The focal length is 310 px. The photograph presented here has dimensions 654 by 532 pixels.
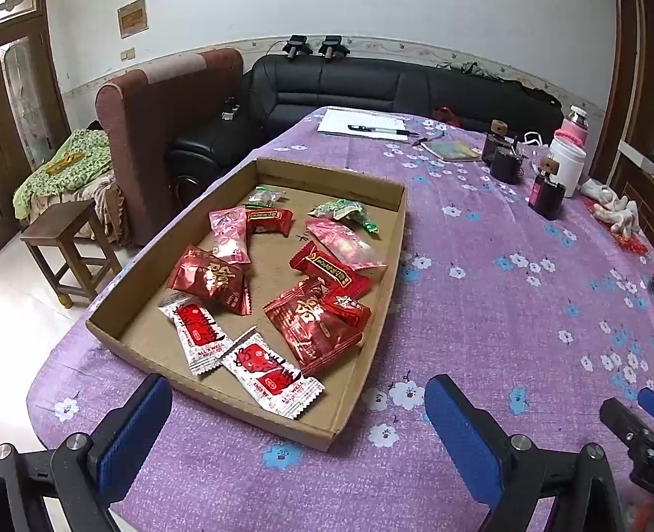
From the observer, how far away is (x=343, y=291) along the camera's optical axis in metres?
0.25

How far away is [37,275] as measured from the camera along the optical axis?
1.29m

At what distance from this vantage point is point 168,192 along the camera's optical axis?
1.33m

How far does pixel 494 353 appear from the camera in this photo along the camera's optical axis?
0.23m

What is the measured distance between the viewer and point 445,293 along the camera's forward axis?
0.28 m

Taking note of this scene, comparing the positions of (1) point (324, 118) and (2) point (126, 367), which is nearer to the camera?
(2) point (126, 367)

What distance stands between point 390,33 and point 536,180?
4.848 feet

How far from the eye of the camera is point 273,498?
5.38 inches

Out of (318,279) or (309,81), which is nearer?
(318,279)

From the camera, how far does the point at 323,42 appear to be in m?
1.36

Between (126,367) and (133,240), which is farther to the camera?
(133,240)

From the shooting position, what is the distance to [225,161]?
1.24 metres

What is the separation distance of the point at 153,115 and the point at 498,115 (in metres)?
1.65

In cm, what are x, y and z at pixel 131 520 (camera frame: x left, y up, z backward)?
(11.6, -15.4, -10.8)

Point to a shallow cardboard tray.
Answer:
[383, 261]

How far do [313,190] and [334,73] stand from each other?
1307 mm

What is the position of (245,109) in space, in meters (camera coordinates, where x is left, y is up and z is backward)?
(0.428, 0.872, -1.502)

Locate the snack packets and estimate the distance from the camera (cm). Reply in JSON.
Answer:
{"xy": [311, 326], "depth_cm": 21.1}

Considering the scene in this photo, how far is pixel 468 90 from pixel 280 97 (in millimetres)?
985
